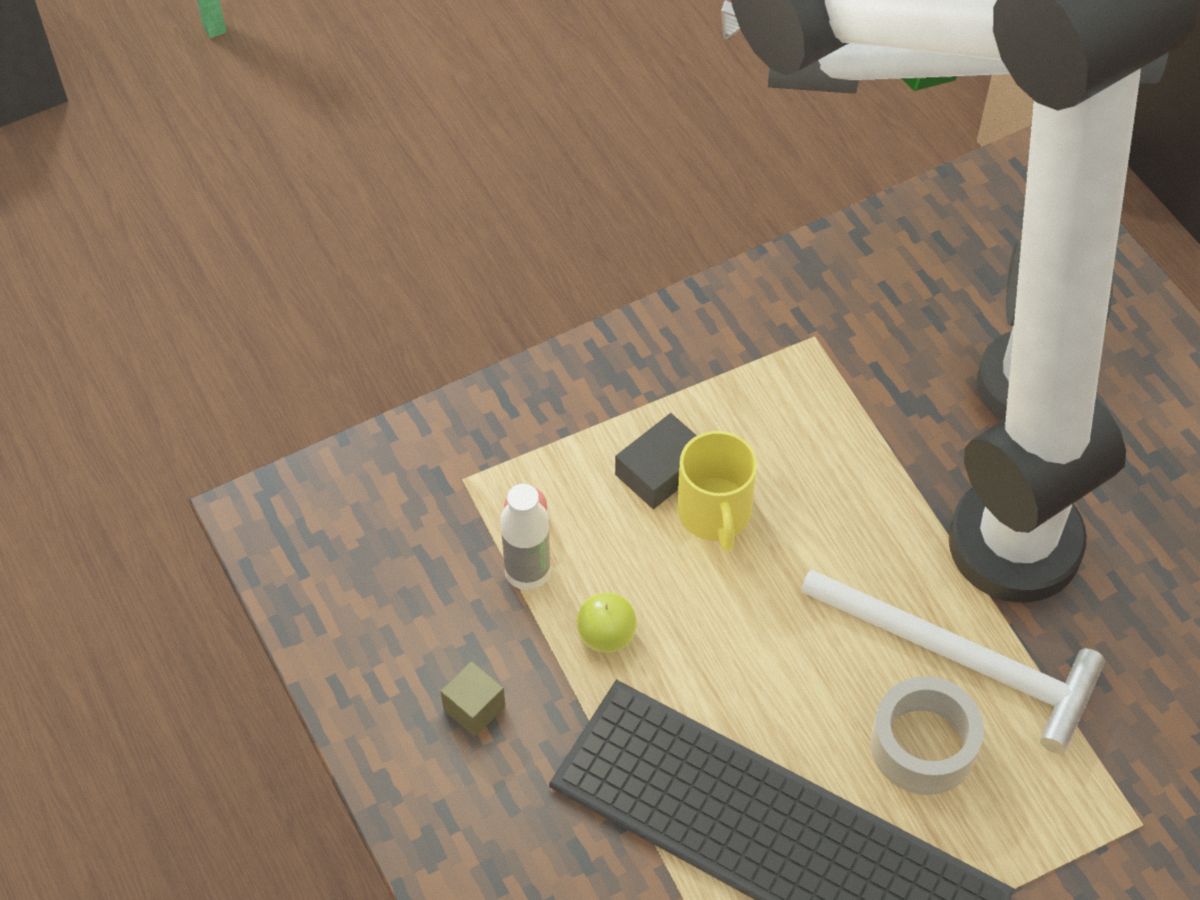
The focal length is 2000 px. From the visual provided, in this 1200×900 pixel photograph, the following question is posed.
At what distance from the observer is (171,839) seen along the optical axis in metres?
2.693

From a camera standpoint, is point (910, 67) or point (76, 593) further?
point (76, 593)

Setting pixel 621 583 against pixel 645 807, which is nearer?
pixel 645 807

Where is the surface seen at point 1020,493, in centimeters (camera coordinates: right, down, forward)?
(40.1, 4.2, 190.9)

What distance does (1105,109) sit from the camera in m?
1.571

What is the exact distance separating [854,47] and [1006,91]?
122.9 cm

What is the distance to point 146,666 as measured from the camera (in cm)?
283.4

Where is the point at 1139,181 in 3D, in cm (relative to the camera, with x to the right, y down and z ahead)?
(89.4, -44.5, 331.4)

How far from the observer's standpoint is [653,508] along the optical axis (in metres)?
2.121

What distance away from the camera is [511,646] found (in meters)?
2.040

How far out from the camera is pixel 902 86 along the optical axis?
3.431 m

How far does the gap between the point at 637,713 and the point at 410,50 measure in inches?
71.62

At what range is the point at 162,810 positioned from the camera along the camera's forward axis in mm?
2716

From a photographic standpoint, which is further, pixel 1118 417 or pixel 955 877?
pixel 1118 417

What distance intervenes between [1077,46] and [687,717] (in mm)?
793

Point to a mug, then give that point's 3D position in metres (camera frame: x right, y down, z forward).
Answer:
[716,474], at (0.124, 0.026, 2.135)

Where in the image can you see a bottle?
(525,539)

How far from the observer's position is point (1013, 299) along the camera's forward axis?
80.67 inches

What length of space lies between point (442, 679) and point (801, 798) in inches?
14.95
